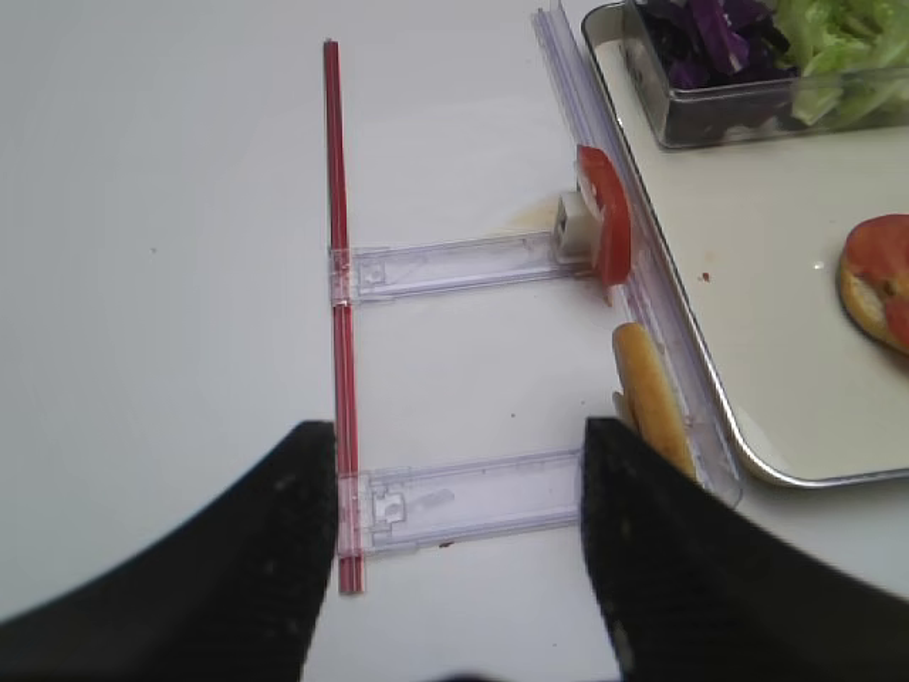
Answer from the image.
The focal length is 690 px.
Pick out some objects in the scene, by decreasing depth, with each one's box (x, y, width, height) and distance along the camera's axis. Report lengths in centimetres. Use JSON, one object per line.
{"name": "purple cabbage", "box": [639, 0, 158, 90], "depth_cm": 45.8}
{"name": "green lettuce", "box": [775, 0, 134, 126], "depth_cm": 45.3}
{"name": "clear plastic container", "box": [622, 0, 287, 149], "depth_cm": 44.1}
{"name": "metal tray", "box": [582, 6, 327, 481], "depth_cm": 41.6}
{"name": "red rod", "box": [324, 40, 41, 554], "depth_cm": 31.8}

